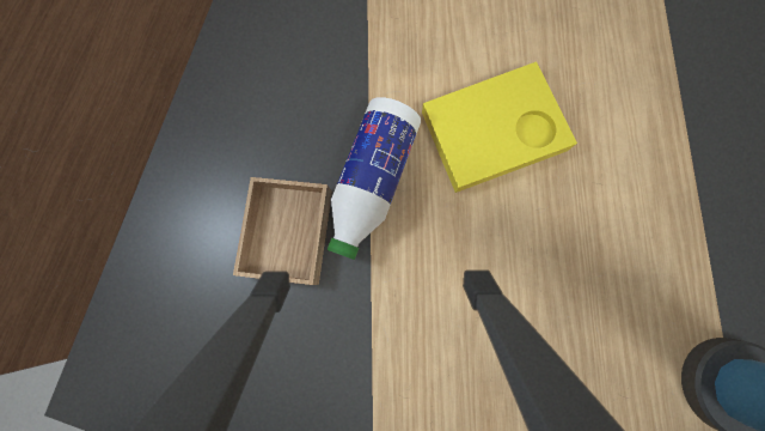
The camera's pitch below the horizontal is 80 deg.
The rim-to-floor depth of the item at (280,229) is 0.024 metres.
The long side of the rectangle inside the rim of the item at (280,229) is 0.097 metres.
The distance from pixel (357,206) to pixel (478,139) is 0.152 metres.
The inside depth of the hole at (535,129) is 0.010 metres.
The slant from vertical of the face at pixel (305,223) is 90 deg.
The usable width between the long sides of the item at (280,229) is 0.076 metres.
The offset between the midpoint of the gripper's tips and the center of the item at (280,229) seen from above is 0.127 metres.
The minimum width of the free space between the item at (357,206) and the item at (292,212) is 0.008 metres.
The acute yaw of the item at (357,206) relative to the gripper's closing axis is 69 deg.
